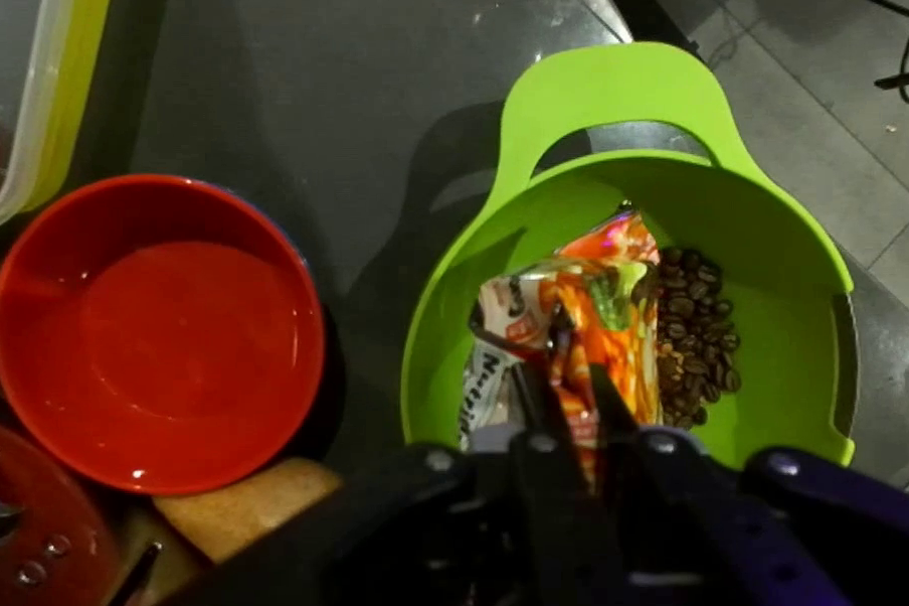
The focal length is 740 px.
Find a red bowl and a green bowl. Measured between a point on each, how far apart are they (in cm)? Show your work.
Red bowl: pixel (155, 329), depth ~ 36.1 cm
Green bowl: pixel (714, 205), depth ~ 31.0 cm
Difference across the image ~ 25.9 cm
Depth difference = 36.1 - 31.0 = 5.1 cm
Straight-line distance = sqrt(difference across the image**2 + depth difference**2) = sqrt(25.9**2 + 5.1**2) = 26.4 cm
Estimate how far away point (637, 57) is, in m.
0.275
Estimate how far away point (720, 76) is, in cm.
121.3
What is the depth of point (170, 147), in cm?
35.2
